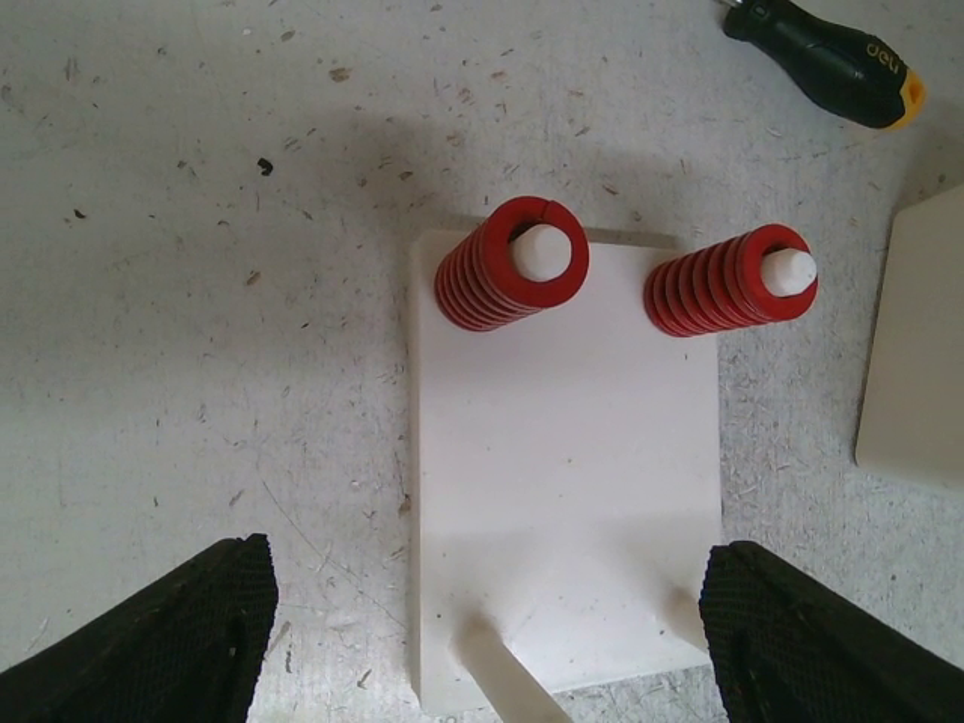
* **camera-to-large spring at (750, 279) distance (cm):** 17
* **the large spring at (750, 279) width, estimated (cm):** 3
